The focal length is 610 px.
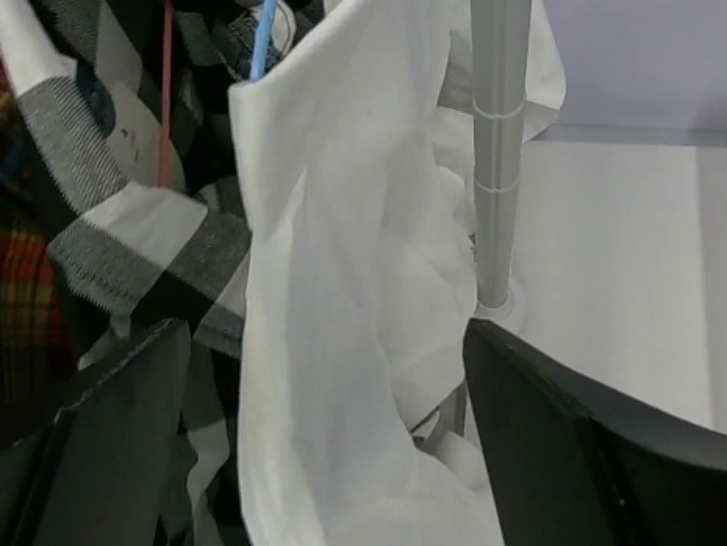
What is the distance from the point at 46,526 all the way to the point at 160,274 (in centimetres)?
12.0

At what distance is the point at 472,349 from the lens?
142 millimetres

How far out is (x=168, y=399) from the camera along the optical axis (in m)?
0.132

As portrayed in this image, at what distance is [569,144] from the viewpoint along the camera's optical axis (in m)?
0.592

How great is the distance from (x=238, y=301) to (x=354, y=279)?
0.139 feet

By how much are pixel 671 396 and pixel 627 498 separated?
0.487 metres

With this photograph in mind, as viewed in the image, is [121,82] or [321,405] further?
[121,82]

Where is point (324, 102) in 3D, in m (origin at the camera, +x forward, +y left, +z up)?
(0.168, 0.011, 0.047)

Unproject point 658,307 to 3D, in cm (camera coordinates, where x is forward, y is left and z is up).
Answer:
(52.7, -24.8, -2.9)

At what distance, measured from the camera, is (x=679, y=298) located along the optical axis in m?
0.528

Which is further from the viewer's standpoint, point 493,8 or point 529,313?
point 529,313

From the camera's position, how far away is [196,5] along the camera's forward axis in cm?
24.1

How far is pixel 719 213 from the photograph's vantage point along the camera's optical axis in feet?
1.800

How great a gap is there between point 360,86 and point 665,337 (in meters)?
0.432

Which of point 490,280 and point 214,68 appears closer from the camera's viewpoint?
point 214,68

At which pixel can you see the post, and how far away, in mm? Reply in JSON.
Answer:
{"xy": [497, 77], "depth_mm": 223}

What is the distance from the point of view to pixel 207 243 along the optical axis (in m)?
0.201

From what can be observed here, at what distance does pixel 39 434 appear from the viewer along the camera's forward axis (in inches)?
3.12
